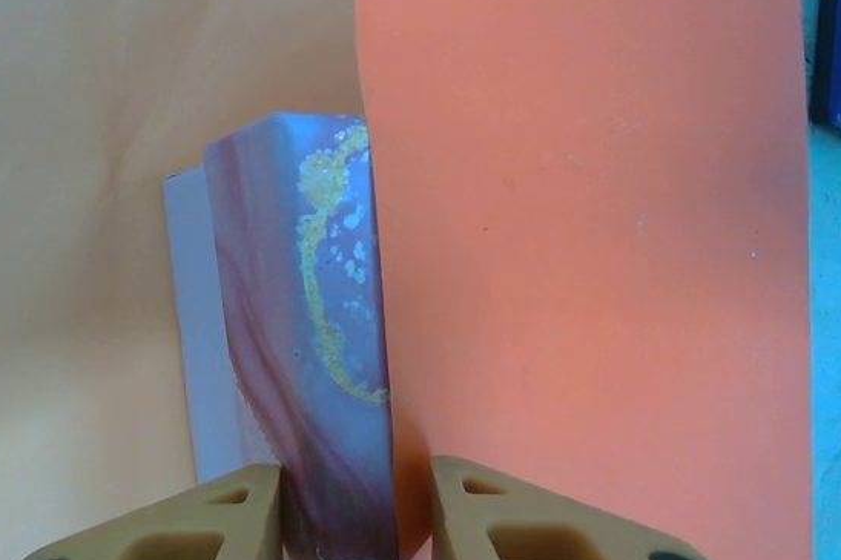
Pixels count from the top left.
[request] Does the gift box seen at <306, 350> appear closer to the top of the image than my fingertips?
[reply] Yes.
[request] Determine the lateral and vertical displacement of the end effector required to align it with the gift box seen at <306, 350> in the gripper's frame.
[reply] Getting the TCP in line with the gift box seen at <306, 350> takes 0.6 centimetres to the left and 2.7 centimetres up.
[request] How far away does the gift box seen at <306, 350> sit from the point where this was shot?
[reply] The gift box seen at <306, 350> sits 7.9 centimetres from the camera.
